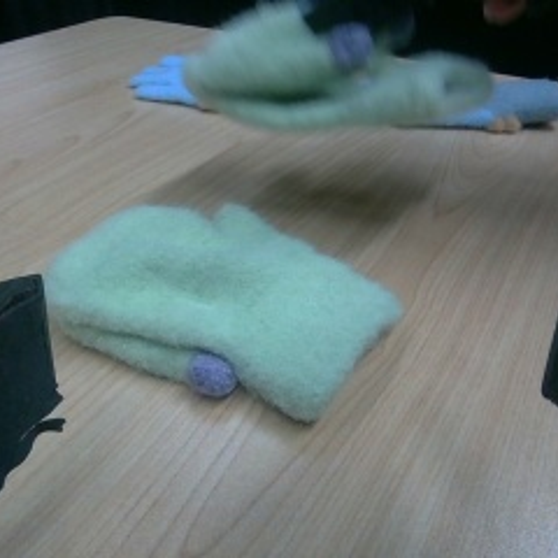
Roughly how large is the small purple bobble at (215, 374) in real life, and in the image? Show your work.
Actual span ≈ 1.3 cm
Edges: (189, 374), (233, 374)
Apparent span = 233 − 189 = 44 px
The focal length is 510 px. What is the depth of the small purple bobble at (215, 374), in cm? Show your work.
Distance = focal length × actual span / apparent span = 510 × 1.3 / 44 = 15.1 cm
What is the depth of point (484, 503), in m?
0.13
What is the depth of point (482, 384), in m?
0.16
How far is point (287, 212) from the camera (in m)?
0.24
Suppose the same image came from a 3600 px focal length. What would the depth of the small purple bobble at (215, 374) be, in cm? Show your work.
Distance = focal length × actual span / apparent span = 3600 × 1.3 / 44 = 106.4 cm
